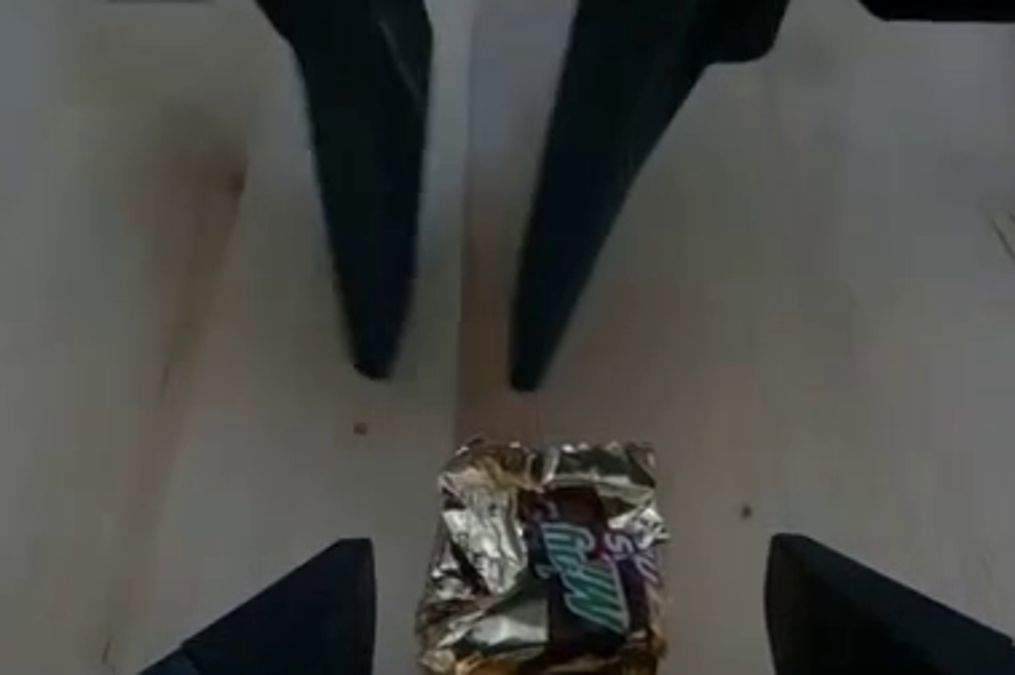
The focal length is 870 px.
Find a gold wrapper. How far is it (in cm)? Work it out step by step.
Position in the image: (542, 609)
Opposite edges: (429, 579), (660, 579)
Apparent size = 660 - 429 = 231 px
True size: about 3.0 cm
Distance = focal length * true size / apparent size = 870 * 3.0 / 231 = 11.3 cm
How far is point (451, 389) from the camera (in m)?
0.15
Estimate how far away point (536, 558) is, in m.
0.11
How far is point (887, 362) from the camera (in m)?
0.15
